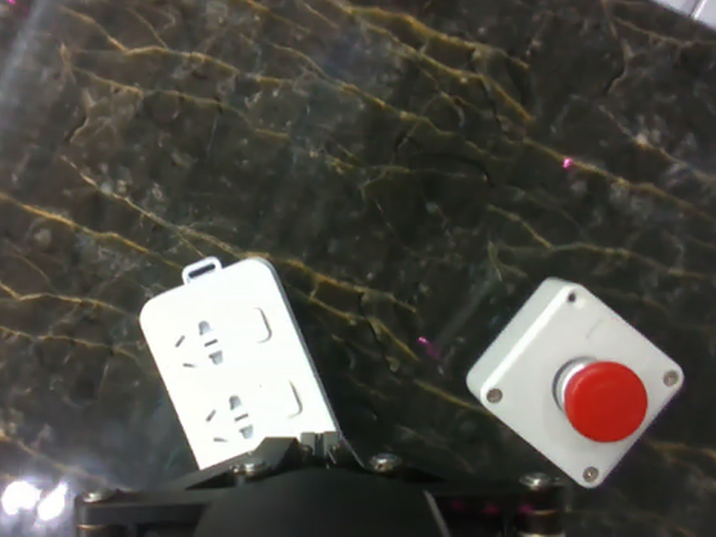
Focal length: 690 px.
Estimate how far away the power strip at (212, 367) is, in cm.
35.5
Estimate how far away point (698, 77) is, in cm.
38.2
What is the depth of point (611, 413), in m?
0.292
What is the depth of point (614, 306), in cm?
38.7
